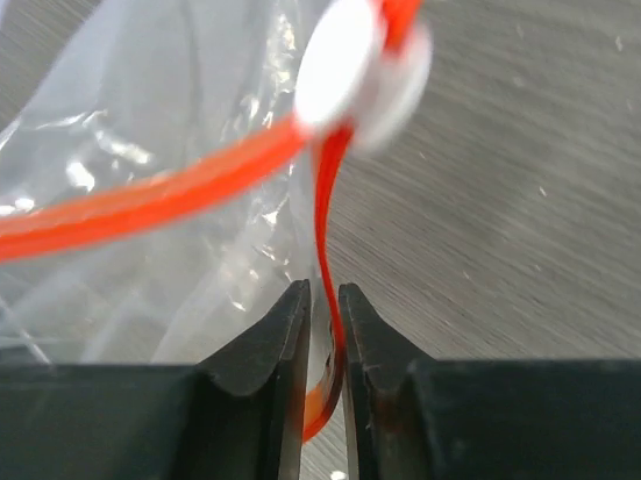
Seen from the camera, the spot at pixel column 296, row 399 lies at a depth of 10.0 centimeters.
Seen from the camera, the spot at pixel column 563, row 18 lies at a depth of 20.7 centimeters.
Seen from the camera, the spot at pixel column 463, row 121 lies at a depth of 22.8 centimeters.
